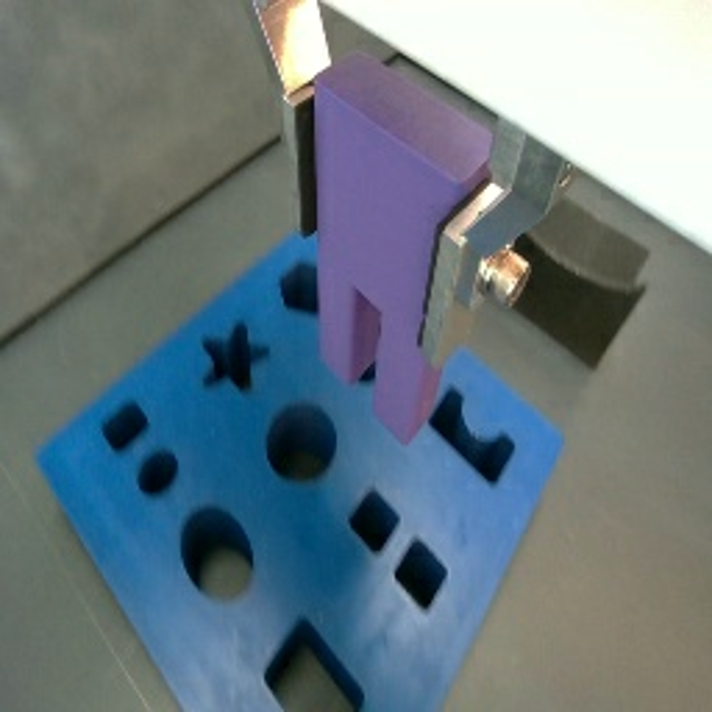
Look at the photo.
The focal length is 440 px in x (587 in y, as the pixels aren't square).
Please tell me the depth of the surface at (407,654) as seen from the camera. (in centimetres) Digits only. 21.3
Tell me how far into the scene the surface at (182,552) sits, measured from the camera. (in centimetres) Digits only. 22.9
Estimate the distance from the camera to the surface at (371,257). (in centimetres) Digits only. 15.4
Any idea how far the surface at (182,552) is from the surface at (179,51)? (in centimetres) Digits only. 36.0
Work out how much farther the surface at (396,54) lies from the camera than the surface at (179,51) does. (in centimetres) Digits only. 18.7
Which has more distance from the camera: the surface at (143,568) or the surface at (449,95)? surface at (449,95)
Not the pixel distance, the real one: how far is the surface at (396,54) from the surface at (407,654)? (in centimetres) Digits only. 58.0
